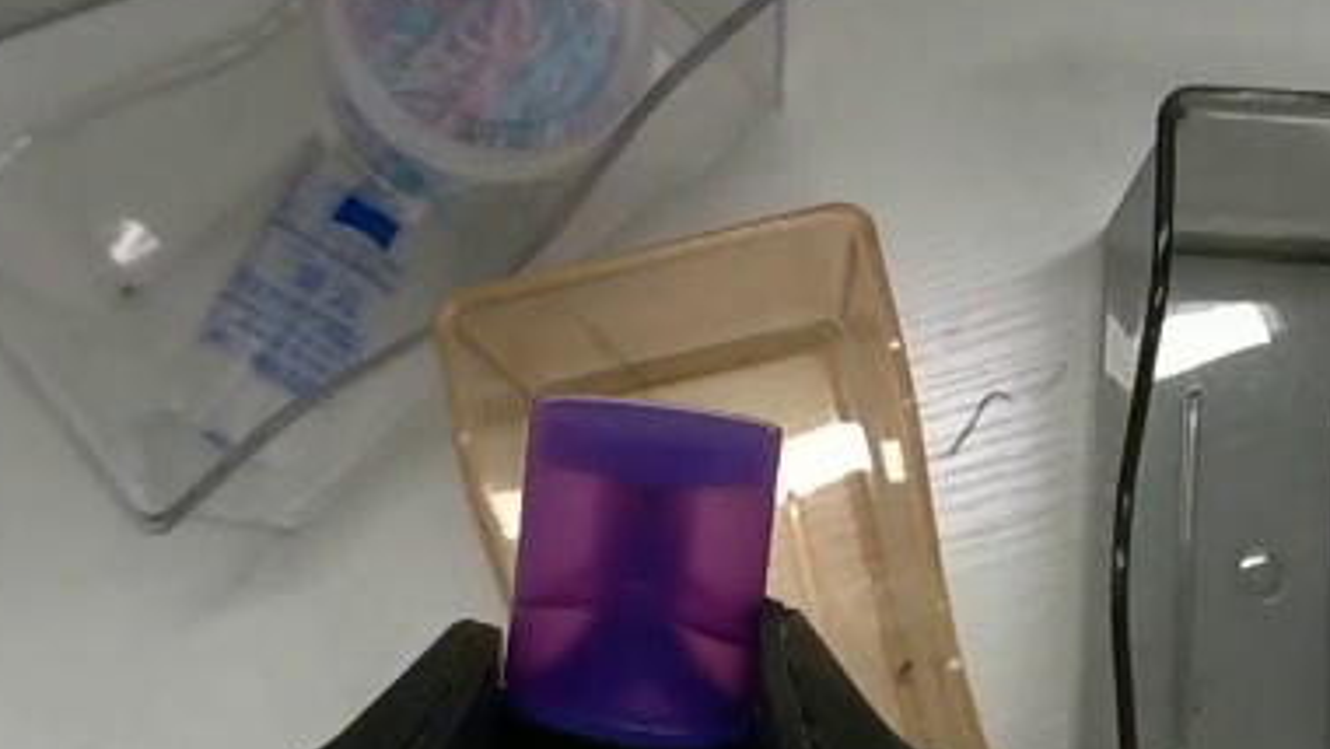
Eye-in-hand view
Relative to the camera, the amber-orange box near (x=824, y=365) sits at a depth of 30.3 centimeters.
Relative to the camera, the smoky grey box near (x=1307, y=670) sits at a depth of 28.5 centimeters.
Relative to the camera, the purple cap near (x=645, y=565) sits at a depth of 12.6 centimeters.
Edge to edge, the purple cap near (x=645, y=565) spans 2.4 centimeters.
